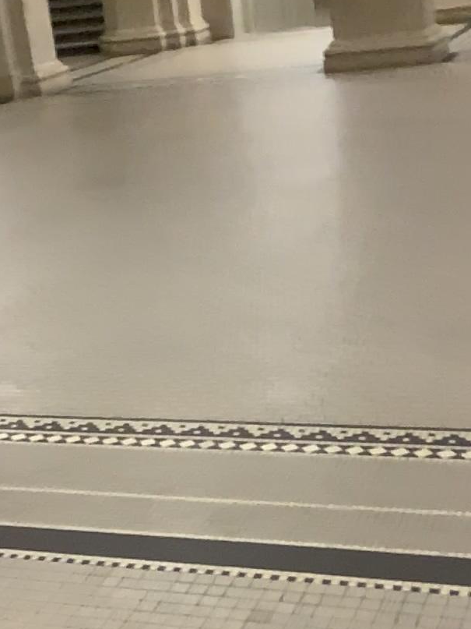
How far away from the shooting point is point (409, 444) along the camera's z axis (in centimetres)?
337

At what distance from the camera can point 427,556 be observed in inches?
109

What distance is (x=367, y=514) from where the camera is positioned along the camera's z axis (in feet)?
9.84

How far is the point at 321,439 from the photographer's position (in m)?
3.48

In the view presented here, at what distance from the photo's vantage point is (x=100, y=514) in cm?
317

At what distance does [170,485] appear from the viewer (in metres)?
3.30

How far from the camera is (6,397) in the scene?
4.07 m

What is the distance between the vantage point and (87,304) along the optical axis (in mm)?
4908

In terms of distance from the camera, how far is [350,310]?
454cm
